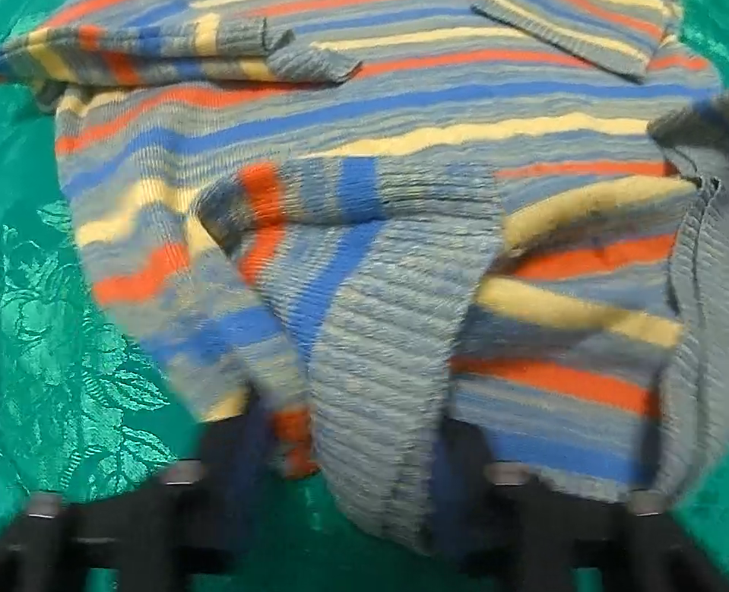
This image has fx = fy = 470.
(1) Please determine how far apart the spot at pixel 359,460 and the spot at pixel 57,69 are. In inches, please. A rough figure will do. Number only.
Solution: 8
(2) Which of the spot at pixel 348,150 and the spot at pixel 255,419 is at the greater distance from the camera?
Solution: spot at pixel 348,150
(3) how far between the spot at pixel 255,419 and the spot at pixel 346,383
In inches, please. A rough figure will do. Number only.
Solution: 1
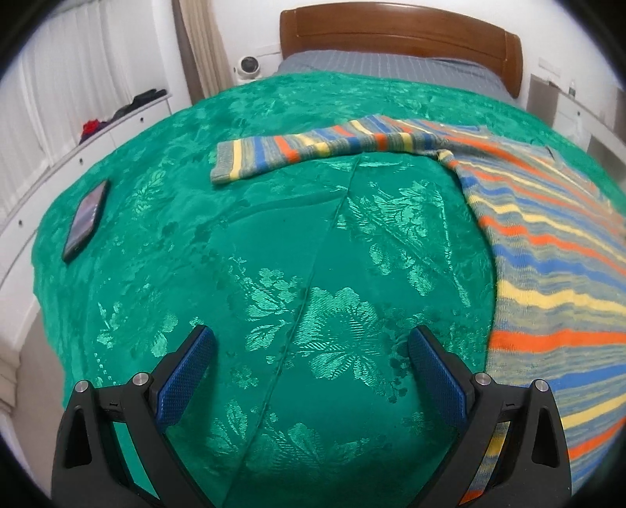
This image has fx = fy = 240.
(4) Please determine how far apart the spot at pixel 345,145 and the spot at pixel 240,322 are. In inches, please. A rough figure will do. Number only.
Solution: 7
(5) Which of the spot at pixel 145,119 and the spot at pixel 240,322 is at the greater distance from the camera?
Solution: spot at pixel 145,119
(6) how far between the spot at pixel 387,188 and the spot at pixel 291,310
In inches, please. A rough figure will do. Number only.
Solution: 4
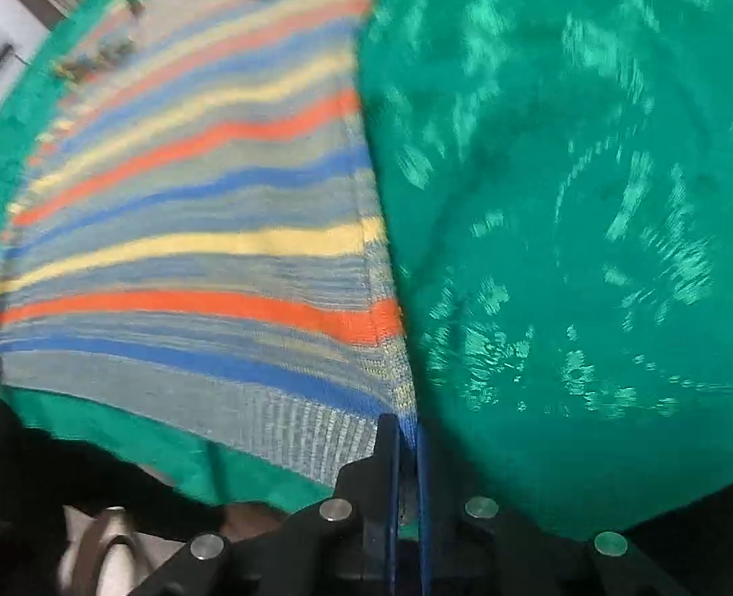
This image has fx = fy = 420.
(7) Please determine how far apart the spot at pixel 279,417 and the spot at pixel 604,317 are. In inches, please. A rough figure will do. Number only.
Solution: 4
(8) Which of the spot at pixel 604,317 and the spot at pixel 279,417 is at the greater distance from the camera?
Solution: spot at pixel 279,417
